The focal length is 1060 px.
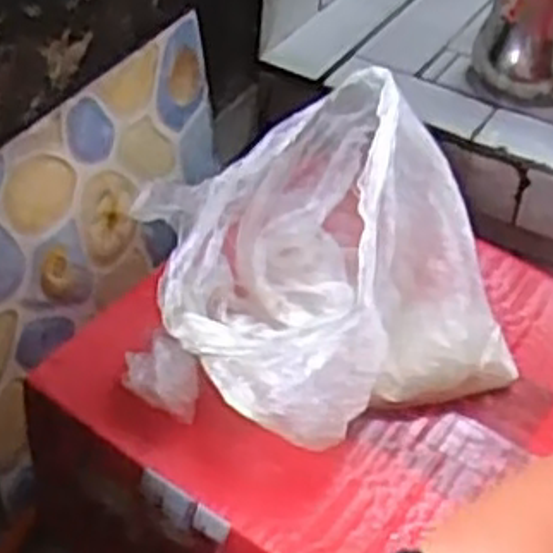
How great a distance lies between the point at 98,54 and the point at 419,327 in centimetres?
27.5

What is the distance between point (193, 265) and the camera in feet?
1.955

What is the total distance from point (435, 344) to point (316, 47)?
438 millimetres

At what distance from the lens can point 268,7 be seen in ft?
2.975

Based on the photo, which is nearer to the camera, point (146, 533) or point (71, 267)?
point (146, 533)

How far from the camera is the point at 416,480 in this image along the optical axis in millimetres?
622

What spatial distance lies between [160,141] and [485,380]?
0.288 meters

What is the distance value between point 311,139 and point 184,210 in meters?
0.106

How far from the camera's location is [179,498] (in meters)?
0.592

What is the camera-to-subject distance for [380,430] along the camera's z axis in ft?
2.118

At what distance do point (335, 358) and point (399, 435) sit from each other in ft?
0.339

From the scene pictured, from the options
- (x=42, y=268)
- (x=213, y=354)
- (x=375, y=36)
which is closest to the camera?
(x=213, y=354)

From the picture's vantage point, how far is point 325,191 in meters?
0.640

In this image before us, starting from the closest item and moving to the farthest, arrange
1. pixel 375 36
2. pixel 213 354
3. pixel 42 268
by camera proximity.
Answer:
1. pixel 213 354
2. pixel 42 268
3. pixel 375 36

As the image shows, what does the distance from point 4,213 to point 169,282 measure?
131 millimetres

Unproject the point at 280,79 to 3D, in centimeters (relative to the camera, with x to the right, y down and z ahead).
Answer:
(0.3, -16.6, 89.4)

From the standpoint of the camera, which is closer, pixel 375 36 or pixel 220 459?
pixel 220 459

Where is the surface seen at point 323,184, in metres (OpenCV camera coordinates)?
(0.029, -0.057, 0.659)

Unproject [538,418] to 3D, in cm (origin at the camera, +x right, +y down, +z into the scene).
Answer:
(16.2, 8.8, 66.3)

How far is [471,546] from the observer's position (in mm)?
339

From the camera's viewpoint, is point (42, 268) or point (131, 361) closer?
point (131, 361)

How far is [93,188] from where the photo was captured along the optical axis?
72.5 centimetres

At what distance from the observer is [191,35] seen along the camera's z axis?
77.7 cm
